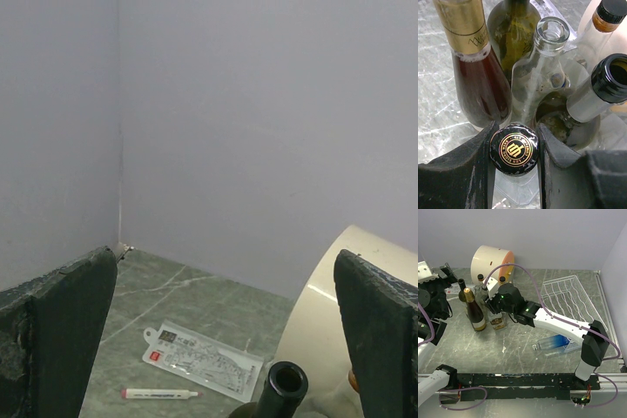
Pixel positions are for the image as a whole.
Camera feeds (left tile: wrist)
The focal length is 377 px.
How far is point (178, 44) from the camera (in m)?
0.568
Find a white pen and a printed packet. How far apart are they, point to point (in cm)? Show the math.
White pen: pixel (161, 394), depth ≈ 52.9 cm
Printed packet: pixel (202, 355), depth ≈ 59.2 cm
Offset across the image ≈ 6.1 cm
Depth offset = 59.2 − 52.9 = 6.3 cm
Distance = √(offset across the image² + depth offset²) = √(6.1² + 6.3²) = 8.8 cm
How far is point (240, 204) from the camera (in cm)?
66.9
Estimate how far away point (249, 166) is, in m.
0.630
